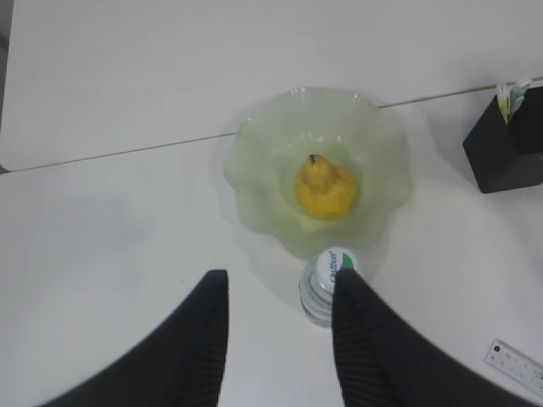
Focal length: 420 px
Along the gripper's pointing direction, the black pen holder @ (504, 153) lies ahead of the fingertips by 33 centimetres.
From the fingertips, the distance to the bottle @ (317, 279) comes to 21 centimetres.
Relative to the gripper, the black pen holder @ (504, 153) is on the right.
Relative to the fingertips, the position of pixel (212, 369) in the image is lower.
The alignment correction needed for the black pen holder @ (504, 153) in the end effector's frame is 24 centimetres to the right and 5 centimetres down.
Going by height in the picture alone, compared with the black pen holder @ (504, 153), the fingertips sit lower.
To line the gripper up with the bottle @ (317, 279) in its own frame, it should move 3 centimetres to the right and 11 centimetres down.
